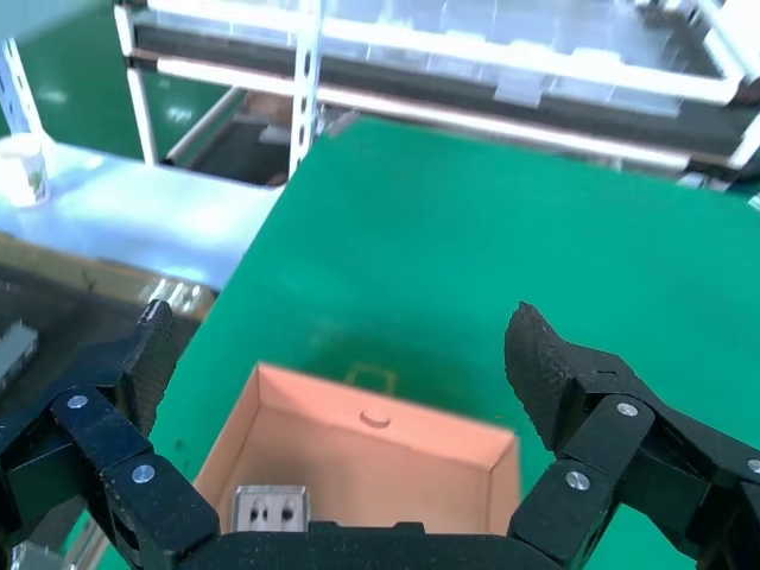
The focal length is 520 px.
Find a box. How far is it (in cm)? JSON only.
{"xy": [393, 462], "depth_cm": 37.0}
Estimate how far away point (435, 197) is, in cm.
59.3
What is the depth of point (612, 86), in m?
0.794
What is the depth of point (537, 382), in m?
0.138
